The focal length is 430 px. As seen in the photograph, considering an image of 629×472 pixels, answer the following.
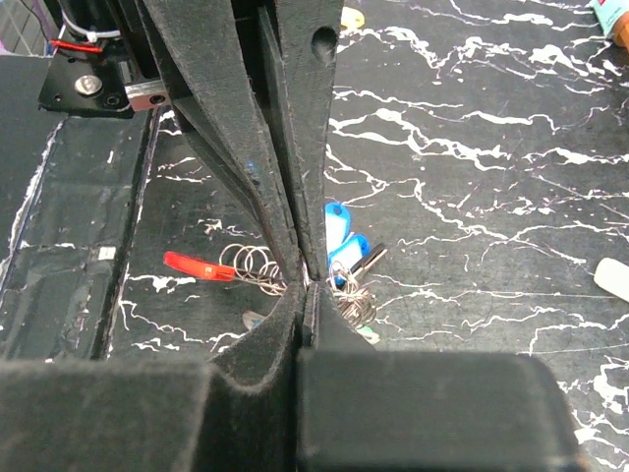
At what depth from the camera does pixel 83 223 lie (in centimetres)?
29.5

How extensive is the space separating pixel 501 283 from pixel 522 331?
0.116 ft

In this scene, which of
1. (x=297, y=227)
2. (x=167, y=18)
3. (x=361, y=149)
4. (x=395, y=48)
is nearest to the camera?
(x=167, y=18)

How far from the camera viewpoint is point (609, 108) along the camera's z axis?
15.15 inches

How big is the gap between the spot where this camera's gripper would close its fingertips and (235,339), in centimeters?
13.4

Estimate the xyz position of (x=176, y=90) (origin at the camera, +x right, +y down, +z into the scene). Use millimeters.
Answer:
(-46, -48, 143)

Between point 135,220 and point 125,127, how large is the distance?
0.278ft

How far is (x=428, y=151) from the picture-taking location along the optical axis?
13.55 inches

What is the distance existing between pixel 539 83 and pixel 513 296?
22.3 centimetres

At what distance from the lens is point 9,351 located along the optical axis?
255 millimetres

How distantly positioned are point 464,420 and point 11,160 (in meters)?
0.37

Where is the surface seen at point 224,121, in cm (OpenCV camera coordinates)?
(-2.5, -3.2, 11.9)

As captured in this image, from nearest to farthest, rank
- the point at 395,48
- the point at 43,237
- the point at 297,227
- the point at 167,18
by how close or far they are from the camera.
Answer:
the point at 167,18 < the point at 297,227 < the point at 43,237 < the point at 395,48

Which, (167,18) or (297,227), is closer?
(167,18)

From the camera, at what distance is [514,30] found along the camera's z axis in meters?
0.42

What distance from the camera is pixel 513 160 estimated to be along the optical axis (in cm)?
34.8

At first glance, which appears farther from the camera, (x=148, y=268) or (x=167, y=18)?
(x=148, y=268)

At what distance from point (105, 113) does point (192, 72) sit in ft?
0.86

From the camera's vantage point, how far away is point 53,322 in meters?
0.27

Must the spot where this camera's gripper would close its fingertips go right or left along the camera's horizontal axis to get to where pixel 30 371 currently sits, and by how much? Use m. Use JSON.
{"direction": "left", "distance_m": 0.020}

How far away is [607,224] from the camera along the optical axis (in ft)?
1.07

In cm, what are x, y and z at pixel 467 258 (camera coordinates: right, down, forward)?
(11.1, 1.6, 30.4)

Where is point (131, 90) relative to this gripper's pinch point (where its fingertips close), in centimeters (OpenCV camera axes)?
(-6.6, -7.4, 1.3)

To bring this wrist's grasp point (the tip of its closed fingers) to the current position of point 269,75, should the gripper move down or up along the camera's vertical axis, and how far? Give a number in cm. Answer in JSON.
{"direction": "up", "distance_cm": 6.5}

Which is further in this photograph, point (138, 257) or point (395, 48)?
point (395, 48)

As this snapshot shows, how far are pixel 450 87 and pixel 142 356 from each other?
1.083 ft

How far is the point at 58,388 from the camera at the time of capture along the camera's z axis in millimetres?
33
